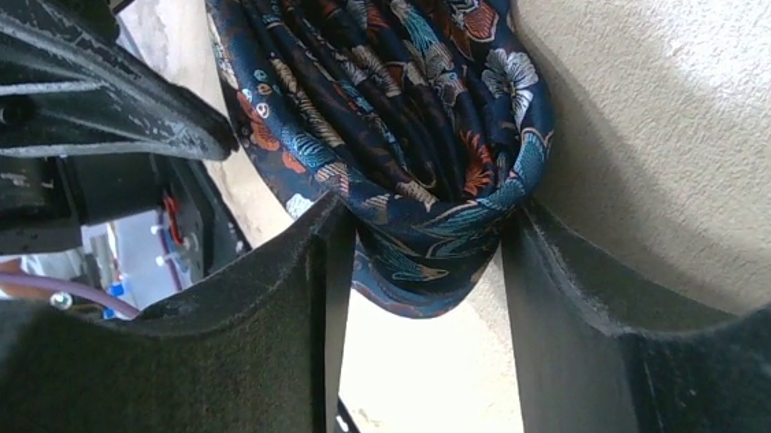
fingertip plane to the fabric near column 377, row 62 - 3 cm.
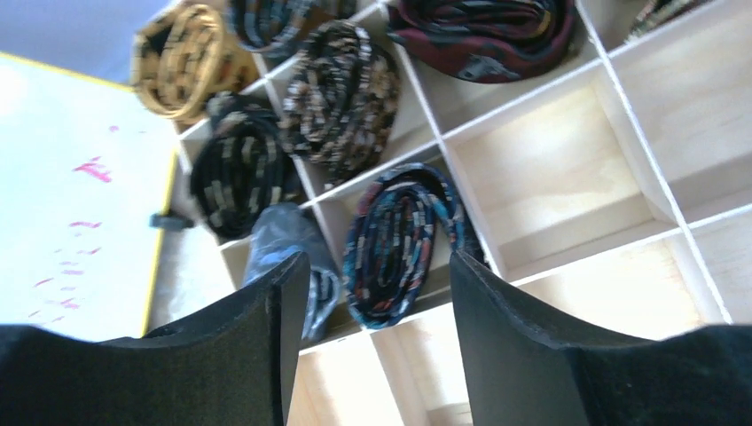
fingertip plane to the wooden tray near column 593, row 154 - 12 cm.
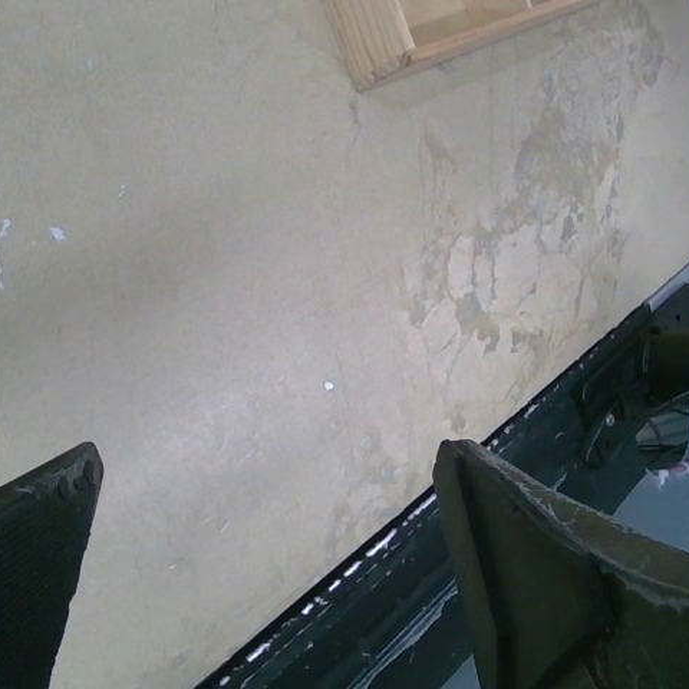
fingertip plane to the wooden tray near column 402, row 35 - 26 cm.
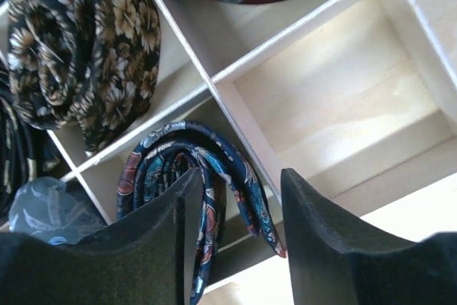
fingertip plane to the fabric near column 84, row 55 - 7 cm.
